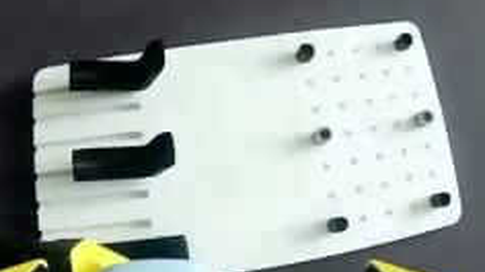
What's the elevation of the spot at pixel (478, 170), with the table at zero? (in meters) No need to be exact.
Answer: 0.00 metres
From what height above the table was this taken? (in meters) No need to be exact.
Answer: 0.29 metres
